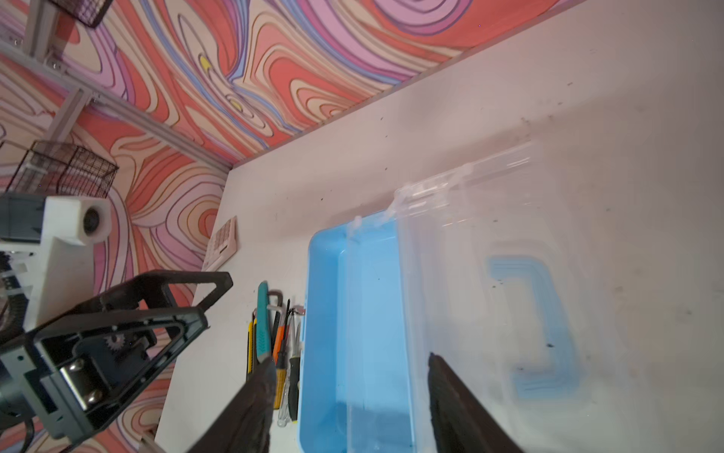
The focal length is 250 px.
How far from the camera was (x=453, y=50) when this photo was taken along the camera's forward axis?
461mm

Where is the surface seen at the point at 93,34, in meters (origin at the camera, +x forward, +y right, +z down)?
(0.530, -0.534, -0.376)

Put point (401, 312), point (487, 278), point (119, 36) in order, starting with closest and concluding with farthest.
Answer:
point (487, 278)
point (401, 312)
point (119, 36)

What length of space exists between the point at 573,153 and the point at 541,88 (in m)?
0.105

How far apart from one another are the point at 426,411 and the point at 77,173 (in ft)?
2.736

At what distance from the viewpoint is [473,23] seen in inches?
16.55

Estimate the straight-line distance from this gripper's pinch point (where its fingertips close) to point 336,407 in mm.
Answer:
326

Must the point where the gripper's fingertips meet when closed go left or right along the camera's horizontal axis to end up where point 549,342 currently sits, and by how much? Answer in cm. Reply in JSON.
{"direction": "right", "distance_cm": 20.3}

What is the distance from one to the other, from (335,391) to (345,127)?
0.475m

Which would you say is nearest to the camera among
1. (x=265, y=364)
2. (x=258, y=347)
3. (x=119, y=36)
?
(x=265, y=364)

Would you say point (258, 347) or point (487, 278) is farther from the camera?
point (258, 347)

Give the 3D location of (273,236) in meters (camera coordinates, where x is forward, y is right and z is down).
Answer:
(0.590, -0.172, 0.024)

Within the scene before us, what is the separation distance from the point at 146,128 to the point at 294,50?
0.518 m

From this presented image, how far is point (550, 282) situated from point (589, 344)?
5.8cm

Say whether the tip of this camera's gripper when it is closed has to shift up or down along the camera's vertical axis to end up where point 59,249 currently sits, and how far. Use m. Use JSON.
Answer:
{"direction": "up", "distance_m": 0.035}

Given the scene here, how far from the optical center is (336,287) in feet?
1.386

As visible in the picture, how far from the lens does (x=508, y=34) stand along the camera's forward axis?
39.9 cm

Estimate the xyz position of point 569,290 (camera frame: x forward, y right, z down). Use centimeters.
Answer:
(25.8, 22.7, 6.1)

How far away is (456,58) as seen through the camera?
1.506 feet

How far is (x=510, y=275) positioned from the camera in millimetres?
292

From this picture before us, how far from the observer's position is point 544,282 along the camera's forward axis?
0.272m

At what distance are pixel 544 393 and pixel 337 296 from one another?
276mm

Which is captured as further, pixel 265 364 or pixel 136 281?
pixel 136 281

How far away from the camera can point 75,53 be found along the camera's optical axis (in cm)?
57.3

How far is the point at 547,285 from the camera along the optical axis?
27.0cm

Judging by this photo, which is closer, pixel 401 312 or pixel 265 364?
pixel 265 364

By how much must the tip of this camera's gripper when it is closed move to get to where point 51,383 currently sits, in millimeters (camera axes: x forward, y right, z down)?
(47, -165, 33)
